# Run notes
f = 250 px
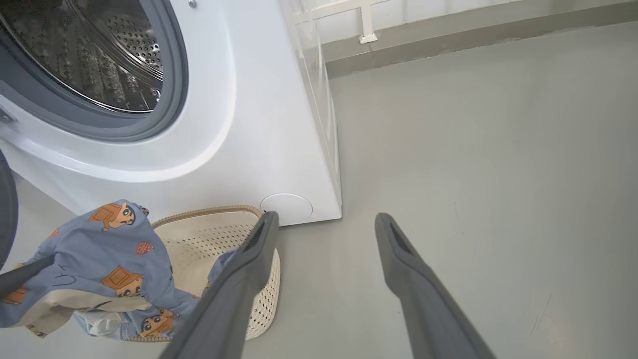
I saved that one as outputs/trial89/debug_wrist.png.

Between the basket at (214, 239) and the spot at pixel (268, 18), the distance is 44 centimeters.
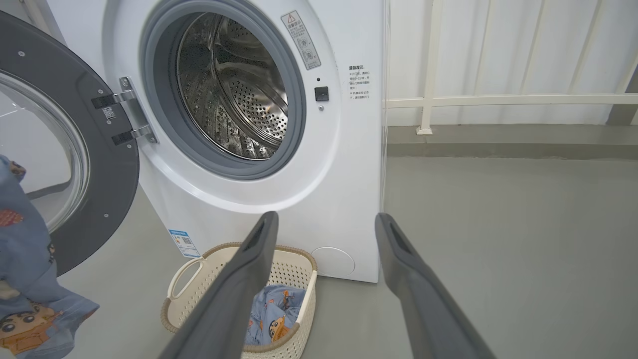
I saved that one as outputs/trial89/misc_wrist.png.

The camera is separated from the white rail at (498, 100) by 100 centimeters.
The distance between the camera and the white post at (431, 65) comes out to 99 centimeters.
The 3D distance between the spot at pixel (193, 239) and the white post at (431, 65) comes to 106 centimeters.
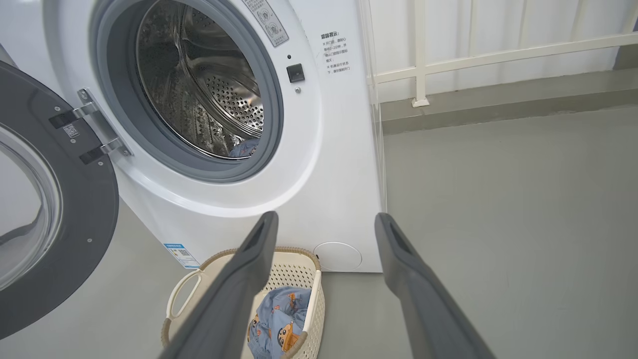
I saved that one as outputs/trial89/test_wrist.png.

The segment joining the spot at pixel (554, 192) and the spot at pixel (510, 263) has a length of 28 centimeters.
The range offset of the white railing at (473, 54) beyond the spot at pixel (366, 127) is 61 centimeters.
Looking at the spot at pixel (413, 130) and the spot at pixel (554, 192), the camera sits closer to the spot at pixel (554, 192).
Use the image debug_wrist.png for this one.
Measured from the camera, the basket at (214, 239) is 53 centimeters away.
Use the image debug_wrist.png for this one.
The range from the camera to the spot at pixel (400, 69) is 95 centimeters.
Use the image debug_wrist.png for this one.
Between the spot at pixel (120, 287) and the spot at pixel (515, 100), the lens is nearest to the spot at pixel (120, 287).
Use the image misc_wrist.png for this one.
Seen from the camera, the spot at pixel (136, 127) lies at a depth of 50 centimeters.
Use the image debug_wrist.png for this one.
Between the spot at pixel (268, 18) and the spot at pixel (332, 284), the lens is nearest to the spot at pixel (268, 18).
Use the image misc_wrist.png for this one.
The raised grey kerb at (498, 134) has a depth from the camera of 105 centimeters.
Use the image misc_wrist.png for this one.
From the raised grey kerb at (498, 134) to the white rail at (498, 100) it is 15 centimeters.
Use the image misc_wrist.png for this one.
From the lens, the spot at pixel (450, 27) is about 94 centimeters away.
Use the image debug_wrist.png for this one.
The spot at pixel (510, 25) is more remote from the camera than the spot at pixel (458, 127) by 20 centimeters.
